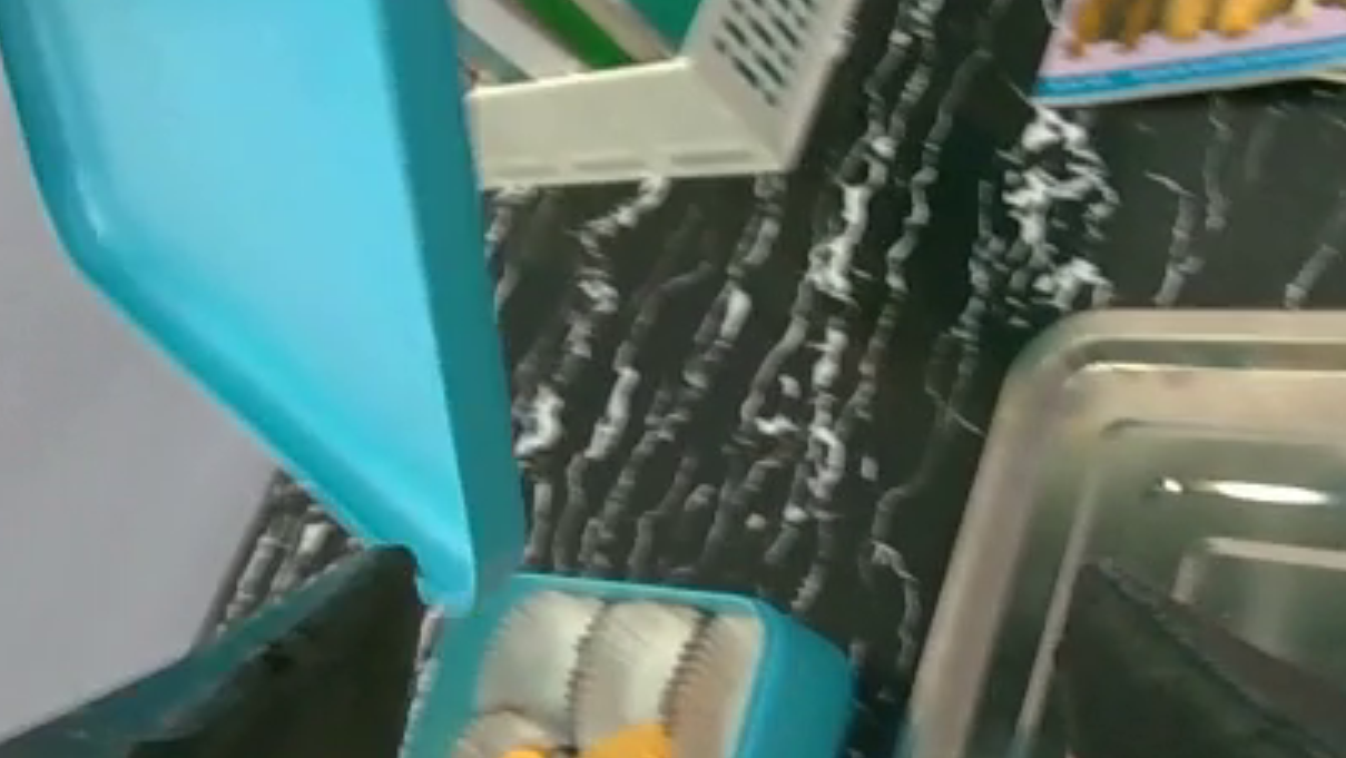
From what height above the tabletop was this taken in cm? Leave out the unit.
42.9
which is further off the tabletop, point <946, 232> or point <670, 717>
point <670, 717>
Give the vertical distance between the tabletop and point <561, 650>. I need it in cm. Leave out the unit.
2.6
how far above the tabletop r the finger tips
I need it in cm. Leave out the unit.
31.9
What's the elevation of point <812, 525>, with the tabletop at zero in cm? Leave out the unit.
0.0
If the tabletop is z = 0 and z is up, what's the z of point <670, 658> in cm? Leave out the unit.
2.8
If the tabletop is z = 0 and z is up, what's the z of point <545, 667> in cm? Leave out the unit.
2.6
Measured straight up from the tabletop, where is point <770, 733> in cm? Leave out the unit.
4.6
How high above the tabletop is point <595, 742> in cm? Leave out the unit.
2.3
